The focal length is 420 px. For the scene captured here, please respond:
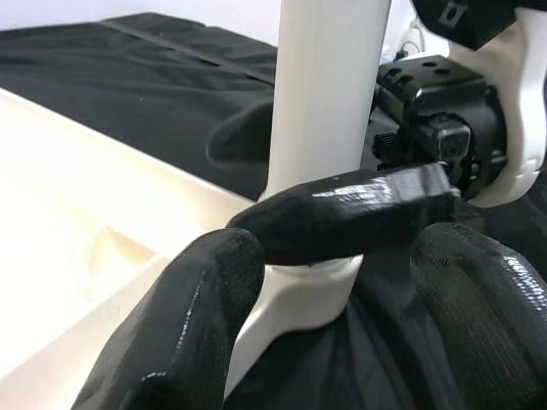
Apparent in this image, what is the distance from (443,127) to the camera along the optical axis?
13.7 centimetres

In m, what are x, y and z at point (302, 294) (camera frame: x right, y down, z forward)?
(0.012, 0.039, 0.178)

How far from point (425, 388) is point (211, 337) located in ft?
0.47

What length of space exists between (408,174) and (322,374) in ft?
0.33

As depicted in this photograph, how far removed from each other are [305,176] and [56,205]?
0.16 meters

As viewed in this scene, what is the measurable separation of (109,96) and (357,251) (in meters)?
0.36

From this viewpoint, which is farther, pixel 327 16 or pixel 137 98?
pixel 137 98

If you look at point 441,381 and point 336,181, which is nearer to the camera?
point 336,181

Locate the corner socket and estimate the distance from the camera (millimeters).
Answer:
(305,297), 179 millimeters

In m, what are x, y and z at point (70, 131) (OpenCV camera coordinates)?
(-0.124, -0.045, 0.264)

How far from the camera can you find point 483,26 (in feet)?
0.42

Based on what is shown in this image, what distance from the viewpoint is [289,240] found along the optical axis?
0.11 meters

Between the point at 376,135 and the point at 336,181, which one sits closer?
the point at 336,181

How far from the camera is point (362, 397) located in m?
0.17

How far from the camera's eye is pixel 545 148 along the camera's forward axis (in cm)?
14.5

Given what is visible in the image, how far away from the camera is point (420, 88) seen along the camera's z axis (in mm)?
138

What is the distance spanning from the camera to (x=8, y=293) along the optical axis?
19.6 centimetres

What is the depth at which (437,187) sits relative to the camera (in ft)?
0.38
